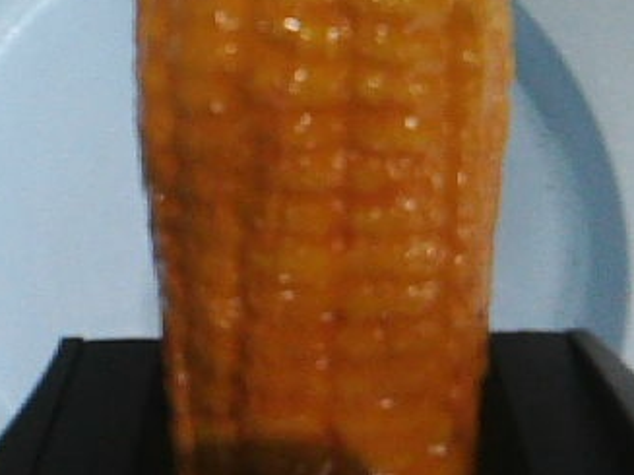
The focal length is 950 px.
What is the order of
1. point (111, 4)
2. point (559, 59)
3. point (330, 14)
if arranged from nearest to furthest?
point (330, 14), point (559, 59), point (111, 4)

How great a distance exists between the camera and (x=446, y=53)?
90 millimetres

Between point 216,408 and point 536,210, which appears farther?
point 536,210

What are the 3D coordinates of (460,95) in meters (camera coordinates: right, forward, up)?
(0.014, 0.092, 0.014)

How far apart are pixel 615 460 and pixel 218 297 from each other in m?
0.040

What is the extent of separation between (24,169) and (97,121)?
0.023 m

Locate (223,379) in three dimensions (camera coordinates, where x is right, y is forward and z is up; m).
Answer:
(-0.009, 0.096, -0.014)

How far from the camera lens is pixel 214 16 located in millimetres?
87

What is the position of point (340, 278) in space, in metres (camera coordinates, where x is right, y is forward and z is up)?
(0.002, 0.092, -0.004)

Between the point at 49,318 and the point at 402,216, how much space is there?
18.0 cm

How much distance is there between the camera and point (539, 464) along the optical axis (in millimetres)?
91

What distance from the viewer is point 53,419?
9.6 cm

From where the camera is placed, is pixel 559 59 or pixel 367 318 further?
pixel 559 59

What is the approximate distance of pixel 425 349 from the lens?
0.096 meters

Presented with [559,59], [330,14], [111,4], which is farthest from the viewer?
[111,4]

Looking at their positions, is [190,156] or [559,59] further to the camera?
[559,59]

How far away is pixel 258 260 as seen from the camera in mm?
92

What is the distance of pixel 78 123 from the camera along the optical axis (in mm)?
240

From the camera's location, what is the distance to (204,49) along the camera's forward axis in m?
0.088

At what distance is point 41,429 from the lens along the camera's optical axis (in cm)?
9.4

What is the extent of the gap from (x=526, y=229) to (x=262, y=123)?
158mm
